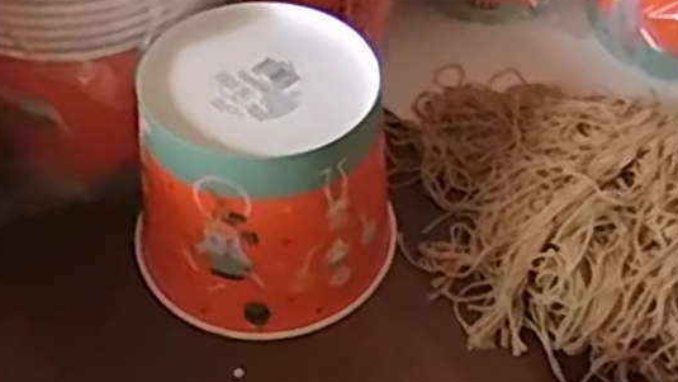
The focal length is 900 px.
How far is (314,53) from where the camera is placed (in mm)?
516

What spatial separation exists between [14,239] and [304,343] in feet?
0.569

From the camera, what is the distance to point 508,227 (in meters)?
0.570

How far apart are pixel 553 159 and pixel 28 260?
0.326m

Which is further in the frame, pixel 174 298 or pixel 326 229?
pixel 174 298

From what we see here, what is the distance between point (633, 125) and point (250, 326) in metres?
0.275

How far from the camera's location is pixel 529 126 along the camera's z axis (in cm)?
61.0

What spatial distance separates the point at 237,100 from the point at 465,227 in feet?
0.618

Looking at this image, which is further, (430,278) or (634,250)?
(430,278)

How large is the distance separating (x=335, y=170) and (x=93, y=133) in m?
0.143

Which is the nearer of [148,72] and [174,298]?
[148,72]

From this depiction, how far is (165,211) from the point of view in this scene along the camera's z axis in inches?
19.92

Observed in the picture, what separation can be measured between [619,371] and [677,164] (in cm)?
12.7

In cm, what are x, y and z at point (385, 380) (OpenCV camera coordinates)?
(2.8, 11.1, 53.3)

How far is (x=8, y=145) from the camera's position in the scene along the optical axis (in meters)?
0.575

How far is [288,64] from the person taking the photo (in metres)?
0.514

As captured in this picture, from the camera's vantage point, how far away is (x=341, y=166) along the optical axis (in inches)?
18.71

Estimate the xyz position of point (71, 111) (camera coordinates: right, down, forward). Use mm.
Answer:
(-147, -45, 510)

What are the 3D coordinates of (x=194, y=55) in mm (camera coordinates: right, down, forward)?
(-81, -77, 513)

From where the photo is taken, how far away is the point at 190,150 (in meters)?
0.462

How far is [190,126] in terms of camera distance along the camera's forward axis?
0.473 metres
